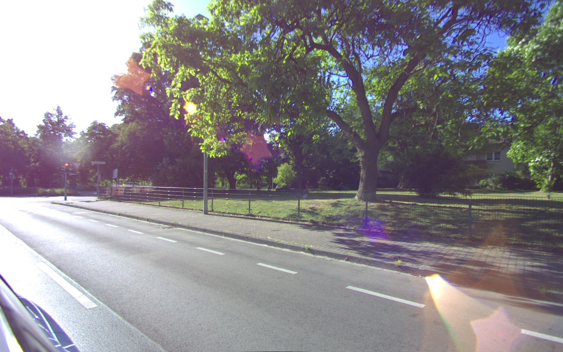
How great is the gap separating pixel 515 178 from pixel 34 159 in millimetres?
72703

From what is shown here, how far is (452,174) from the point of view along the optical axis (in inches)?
590

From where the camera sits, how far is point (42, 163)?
5160cm

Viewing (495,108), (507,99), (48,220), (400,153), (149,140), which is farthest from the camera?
(149,140)

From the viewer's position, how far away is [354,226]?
9.02 meters

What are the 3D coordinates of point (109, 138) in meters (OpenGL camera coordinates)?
(-14.84, 3.15, -25.85)

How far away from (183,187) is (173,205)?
303cm

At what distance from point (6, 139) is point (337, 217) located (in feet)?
191

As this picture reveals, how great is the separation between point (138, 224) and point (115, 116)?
23.6 m

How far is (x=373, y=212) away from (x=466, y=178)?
28.4 feet

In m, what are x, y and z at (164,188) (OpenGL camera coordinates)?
(-7.71, -0.89, -19.97)

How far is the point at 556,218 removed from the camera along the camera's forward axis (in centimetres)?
776

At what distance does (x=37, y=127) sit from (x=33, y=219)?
160 ft

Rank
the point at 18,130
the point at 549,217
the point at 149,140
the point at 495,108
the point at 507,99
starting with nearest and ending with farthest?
the point at 507,99 → the point at 495,108 → the point at 549,217 → the point at 149,140 → the point at 18,130

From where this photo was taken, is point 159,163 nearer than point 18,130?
Yes

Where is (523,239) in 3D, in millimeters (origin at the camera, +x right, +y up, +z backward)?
(5559, -1415, -6607)

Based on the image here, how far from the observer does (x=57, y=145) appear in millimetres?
50940

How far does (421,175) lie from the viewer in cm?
1680

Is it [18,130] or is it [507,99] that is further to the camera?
[18,130]

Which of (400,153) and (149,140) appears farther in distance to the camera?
(149,140)

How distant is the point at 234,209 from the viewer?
1386 cm

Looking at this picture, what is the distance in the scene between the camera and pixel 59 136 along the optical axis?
5204 centimetres

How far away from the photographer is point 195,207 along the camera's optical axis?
15.9m
